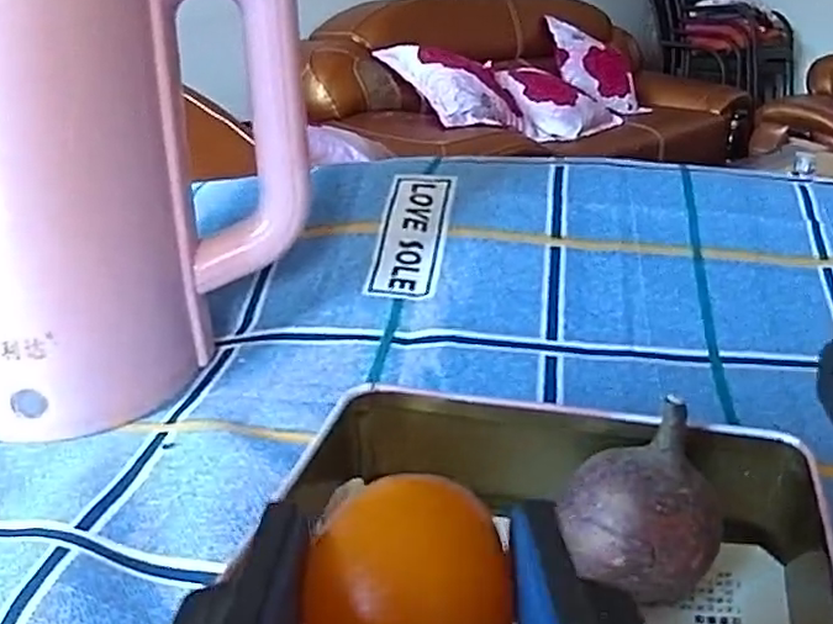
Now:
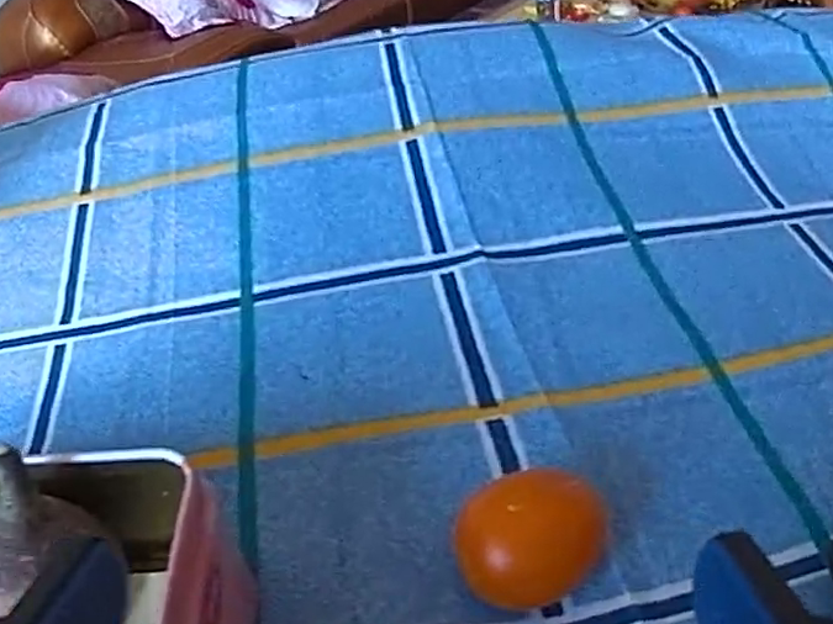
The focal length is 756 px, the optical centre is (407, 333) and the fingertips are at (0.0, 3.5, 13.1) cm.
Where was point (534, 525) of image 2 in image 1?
out of view
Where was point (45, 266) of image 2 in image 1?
[524, 289]
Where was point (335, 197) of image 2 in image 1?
[772, 298]
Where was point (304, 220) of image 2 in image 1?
[751, 309]
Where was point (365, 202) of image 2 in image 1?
[797, 308]
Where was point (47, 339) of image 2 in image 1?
[538, 348]
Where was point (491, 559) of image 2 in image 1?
out of view
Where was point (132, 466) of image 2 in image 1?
[747, 443]
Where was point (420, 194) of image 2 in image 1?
out of view
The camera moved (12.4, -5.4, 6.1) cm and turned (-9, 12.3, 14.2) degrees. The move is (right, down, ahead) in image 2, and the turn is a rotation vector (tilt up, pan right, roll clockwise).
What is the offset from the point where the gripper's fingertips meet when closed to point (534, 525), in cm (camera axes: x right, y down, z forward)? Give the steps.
Same point in image 1: out of view, so can't triangulate
Estimated depth ≈ 16.6 cm
Right of the camera = (x − centre x) × depth ÷ focal length = (534 − 407) × 16.6 ÷ 756 = 2.8 cm
Down from the camera = (y − centre y) × depth ÷ focal length = (525 − 333) × 16.6 ÷ 756 = 4.2 cm
Offset = (right, down, depth) − fingertips = (2.8, 4.2, 16.6) − (0.0, 3.5, 13.1) = (2.8, 0.7, 3.5) cm
Between the fingers? no
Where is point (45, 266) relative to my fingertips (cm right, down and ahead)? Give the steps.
Same point in image 1: (524, 289)
Lens distortion: too large to triangulate
Estimated depth ≈ 30.6 cm
Right of the camera ≈ -16.0 cm
Down from the camera ≈ -3.0 cm
Offset = (right, down, depth) − fingertips = (-16.0, -3.0, 30.6) − (0.0, 3.5, 13.1) = (-16.0, -6.5, 17.5) cm
Between the fingers? no
